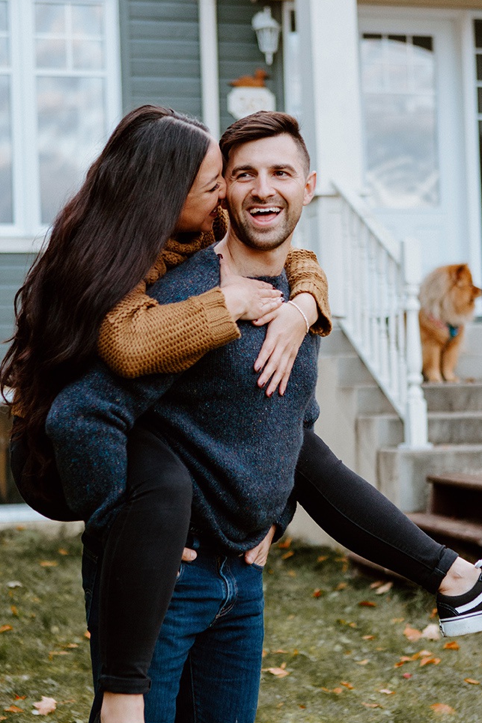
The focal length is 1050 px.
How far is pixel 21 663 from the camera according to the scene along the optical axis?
4.52 meters

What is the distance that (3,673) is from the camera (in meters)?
4.42

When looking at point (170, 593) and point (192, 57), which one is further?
point (192, 57)

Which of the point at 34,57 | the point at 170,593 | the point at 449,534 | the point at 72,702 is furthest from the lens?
the point at 34,57

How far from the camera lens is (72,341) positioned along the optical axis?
1.93 m

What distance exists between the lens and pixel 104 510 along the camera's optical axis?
6.23ft

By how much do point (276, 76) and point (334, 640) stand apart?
198 inches

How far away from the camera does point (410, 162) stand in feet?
29.2

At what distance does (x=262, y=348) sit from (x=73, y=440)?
16.0 inches

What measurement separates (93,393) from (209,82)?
6.60m

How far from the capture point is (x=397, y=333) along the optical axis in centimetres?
654

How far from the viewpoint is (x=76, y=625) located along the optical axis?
16.6 ft

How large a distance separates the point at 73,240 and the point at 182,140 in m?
0.28

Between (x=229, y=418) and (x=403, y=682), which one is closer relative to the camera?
(x=229, y=418)

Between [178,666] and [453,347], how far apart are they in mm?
4995

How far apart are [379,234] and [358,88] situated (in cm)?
133

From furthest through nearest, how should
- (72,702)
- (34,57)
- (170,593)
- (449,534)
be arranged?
(34,57) > (449,534) > (72,702) > (170,593)

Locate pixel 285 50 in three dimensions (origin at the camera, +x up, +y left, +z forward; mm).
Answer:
(2479, -356, 8413)

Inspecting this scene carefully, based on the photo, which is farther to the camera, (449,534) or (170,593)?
(449,534)

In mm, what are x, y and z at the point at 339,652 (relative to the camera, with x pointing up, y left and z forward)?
(-1295, -438, 4646)

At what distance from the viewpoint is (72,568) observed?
6301 mm

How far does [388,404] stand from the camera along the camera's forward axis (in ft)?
20.7

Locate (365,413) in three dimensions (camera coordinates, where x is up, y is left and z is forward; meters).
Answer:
(-0.31, -0.75, 6.30)
